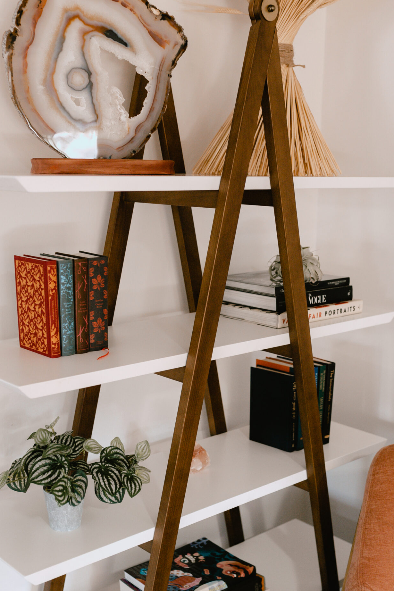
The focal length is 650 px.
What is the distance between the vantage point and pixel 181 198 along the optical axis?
1.26 metres

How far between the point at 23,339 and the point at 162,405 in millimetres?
540

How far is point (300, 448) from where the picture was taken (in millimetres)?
1612

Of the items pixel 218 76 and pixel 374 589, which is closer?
pixel 374 589

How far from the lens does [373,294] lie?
6.30ft

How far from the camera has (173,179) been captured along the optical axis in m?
1.12

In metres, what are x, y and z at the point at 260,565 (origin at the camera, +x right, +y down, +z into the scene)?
(0.17, 0.70, 1.67)

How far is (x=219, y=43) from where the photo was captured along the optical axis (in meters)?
1.67

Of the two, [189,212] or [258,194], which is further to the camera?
[189,212]

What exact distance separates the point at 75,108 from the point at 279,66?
38cm

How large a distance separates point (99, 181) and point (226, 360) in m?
0.91

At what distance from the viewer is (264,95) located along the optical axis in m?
1.22

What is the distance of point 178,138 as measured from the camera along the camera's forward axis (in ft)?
4.94

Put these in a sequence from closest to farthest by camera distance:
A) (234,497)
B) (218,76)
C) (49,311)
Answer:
(49,311), (234,497), (218,76)

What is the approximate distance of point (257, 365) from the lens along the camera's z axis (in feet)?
5.57

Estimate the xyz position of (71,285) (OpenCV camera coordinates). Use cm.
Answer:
(-22, -2, 115)

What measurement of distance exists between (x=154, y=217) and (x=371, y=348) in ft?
2.61

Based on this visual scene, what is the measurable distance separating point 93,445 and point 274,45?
31.7 inches

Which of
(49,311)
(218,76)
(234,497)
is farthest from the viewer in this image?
(218,76)

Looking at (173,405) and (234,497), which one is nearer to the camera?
(234,497)

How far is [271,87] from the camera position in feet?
3.98

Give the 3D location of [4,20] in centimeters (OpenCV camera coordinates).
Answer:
(-37, -53, 127)

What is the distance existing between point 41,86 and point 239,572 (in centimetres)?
112
